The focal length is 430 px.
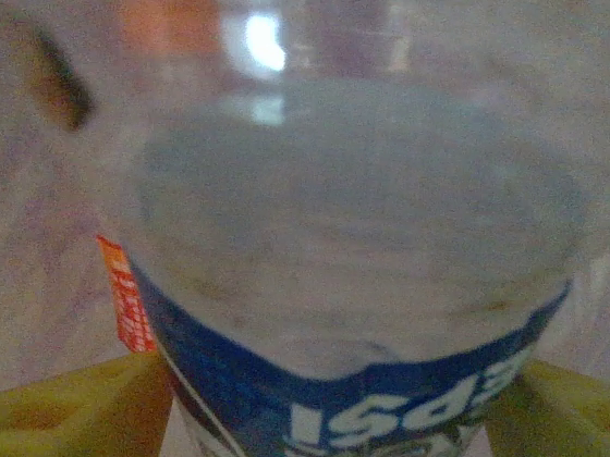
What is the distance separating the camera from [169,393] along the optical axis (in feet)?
0.307

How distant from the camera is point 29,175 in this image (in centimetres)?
19.5

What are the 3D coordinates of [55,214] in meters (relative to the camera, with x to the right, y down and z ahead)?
(-0.116, -0.006, 0.201)

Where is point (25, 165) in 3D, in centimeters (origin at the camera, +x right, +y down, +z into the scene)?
(-12.5, -2.8, 19.4)

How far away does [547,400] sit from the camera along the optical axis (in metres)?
0.068

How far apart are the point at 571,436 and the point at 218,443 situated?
0.054 metres

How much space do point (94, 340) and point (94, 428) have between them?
0.177 m

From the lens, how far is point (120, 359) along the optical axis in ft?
0.278

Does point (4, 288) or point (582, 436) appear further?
point (4, 288)

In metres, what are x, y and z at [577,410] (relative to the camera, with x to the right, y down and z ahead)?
(0.043, 0.029, 0.066)

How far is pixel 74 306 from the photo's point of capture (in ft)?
0.721

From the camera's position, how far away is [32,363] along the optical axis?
23.4 centimetres

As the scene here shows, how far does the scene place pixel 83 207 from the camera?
7.76 inches

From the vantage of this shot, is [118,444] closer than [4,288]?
Yes

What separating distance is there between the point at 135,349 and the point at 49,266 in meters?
0.096

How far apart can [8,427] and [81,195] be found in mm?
146

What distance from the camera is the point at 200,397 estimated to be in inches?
2.57

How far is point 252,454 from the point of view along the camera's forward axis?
0.220 feet

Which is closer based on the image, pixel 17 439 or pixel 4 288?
pixel 17 439
